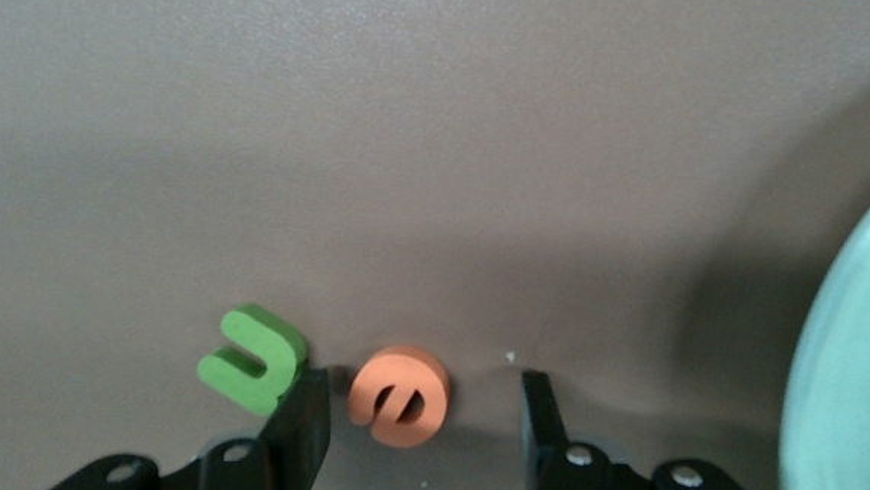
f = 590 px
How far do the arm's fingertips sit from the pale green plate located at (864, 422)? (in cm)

11.1 centimetres.

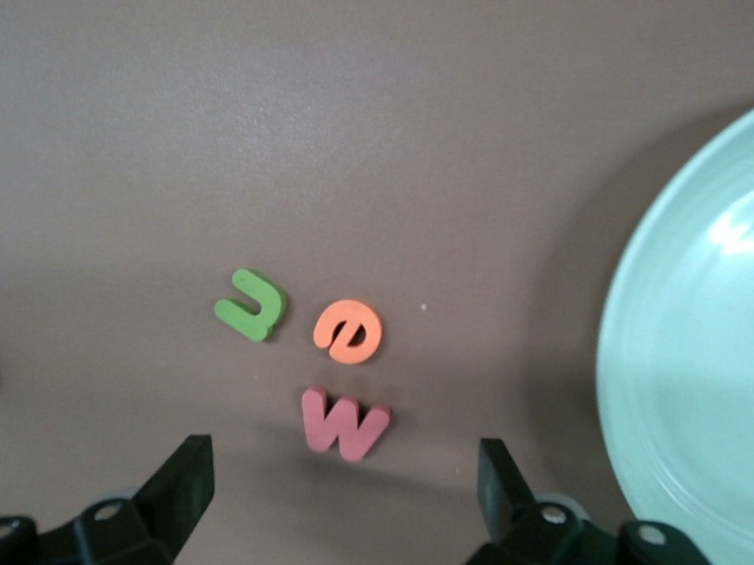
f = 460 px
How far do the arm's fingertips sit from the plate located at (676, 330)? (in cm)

13.0 centimetres.

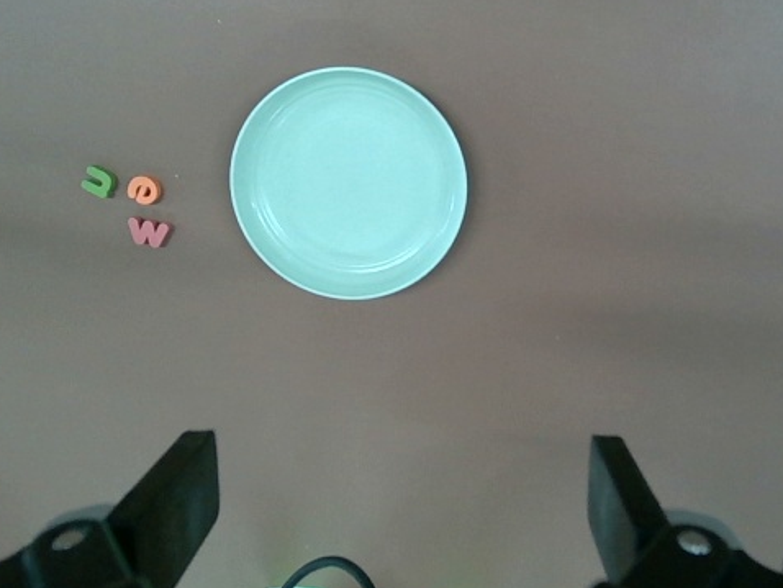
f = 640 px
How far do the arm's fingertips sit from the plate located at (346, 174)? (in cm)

40.5 centimetres.

